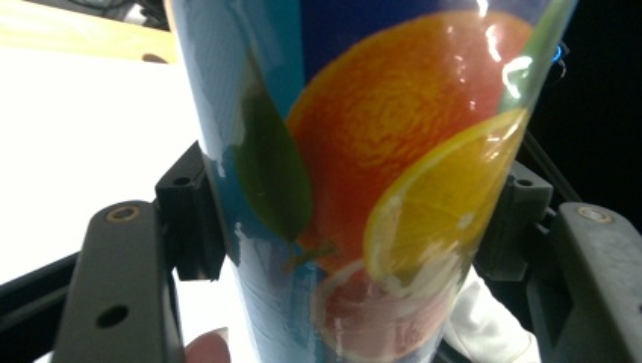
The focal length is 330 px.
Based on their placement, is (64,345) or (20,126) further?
(20,126)

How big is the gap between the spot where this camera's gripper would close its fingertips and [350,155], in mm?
52

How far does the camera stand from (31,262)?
0.229 metres

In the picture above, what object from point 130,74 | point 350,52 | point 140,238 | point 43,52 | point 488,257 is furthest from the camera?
point 130,74

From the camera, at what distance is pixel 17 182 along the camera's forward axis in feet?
0.826

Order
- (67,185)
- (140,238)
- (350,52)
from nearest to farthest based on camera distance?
(350,52), (140,238), (67,185)

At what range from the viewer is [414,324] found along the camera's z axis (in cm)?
8.4

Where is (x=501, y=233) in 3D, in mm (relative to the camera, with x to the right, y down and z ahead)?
(48, 14, 86)

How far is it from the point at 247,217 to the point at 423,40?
4.7 centimetres

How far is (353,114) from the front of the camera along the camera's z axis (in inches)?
2.04

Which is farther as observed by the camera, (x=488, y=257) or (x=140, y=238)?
(x=488, y=257)

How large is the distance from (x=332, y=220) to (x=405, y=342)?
0.048 meters

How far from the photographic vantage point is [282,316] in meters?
0.082

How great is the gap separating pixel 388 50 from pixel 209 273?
2.81 inches

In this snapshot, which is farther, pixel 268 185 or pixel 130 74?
pixel 130 74

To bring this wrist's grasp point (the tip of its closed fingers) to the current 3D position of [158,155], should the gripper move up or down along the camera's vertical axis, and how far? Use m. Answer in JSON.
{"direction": "up", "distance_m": 0.026}

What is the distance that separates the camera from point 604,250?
0.063 m

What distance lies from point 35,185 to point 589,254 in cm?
34.1

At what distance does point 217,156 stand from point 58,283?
0.044 metres

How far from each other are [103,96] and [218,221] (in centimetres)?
36.6

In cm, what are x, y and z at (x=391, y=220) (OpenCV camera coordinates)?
(1.3, 0.7, 6.3)

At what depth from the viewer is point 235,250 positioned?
0.081 meters

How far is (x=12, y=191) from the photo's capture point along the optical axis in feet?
0.807

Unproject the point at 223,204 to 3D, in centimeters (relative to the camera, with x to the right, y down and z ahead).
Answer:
(-2.2, 0.5, 7.4)

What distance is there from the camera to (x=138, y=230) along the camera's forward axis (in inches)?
2.76

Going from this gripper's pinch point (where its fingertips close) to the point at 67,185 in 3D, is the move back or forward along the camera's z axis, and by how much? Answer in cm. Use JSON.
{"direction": "forward", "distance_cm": 16.9}

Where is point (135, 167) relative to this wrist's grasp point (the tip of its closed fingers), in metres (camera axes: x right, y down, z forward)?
(-0.196, -0.011, 0.230)
